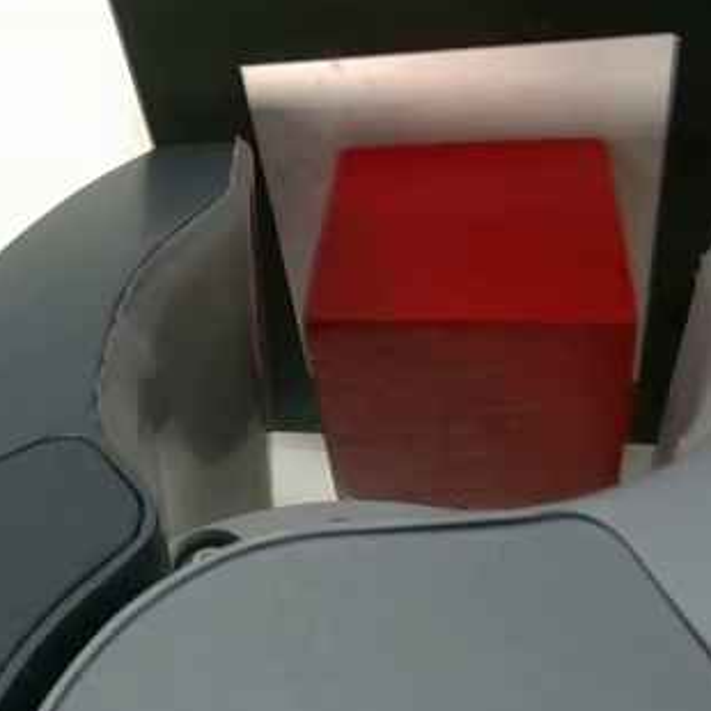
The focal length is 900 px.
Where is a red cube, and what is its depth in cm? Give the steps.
Pixel: (469, 290)
Endpoints: (308, 334), (633, 318)
Span in pixels = √((633 − 308)² + (334 − 318)²) = 325 px
Actual span ≈ 3.9 cm
Depth = focal length × actual span / span in pixels = 900 × 3.9 / 325 = 10.8 cm
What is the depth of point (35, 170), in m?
0.16
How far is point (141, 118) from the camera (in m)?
0.15
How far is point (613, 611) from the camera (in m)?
0.05
